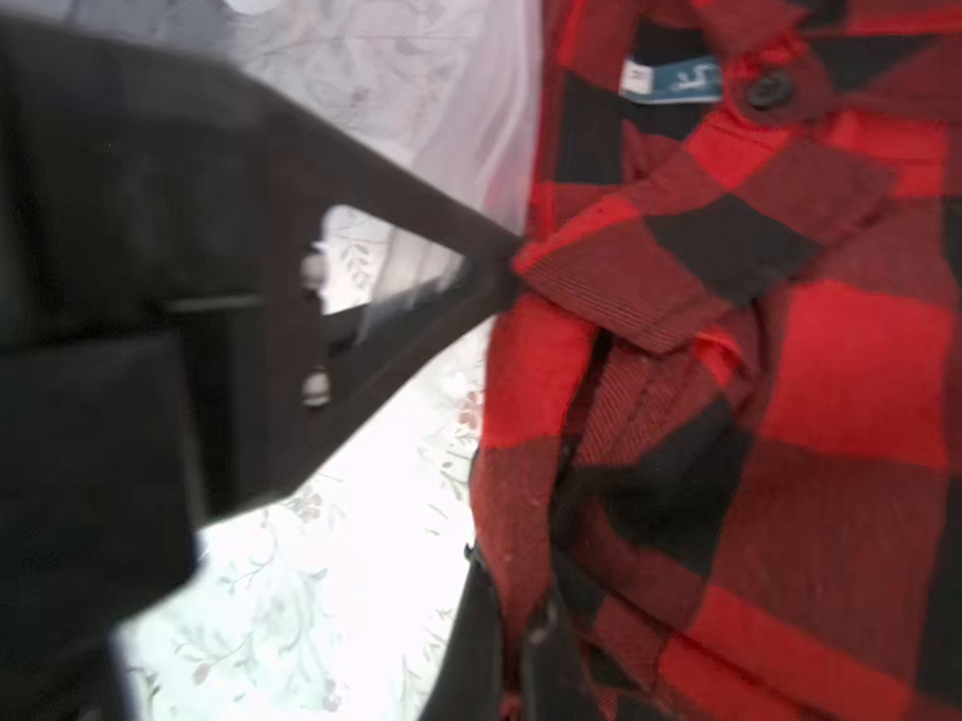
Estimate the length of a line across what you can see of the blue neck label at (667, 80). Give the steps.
Physical span ≈ 3.4 cm
Edges: (620, 82), (721, 78)
Span in pixels = √((721 − 620)² + (82 − 78)²) = 101 px
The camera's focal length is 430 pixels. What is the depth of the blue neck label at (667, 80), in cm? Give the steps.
Depth = focal length × physical span ÷ span in pixels = 430 × 3.4 ÷ 101 = 14.5 cm
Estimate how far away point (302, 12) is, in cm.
24.6
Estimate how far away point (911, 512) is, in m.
0.105
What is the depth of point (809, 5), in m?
0.131
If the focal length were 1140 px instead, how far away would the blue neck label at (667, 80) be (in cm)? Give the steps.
Depth = focal length × physical span ÷ span in pixels = 1140 × 3.4 ÷ 101 = 38.4 cm
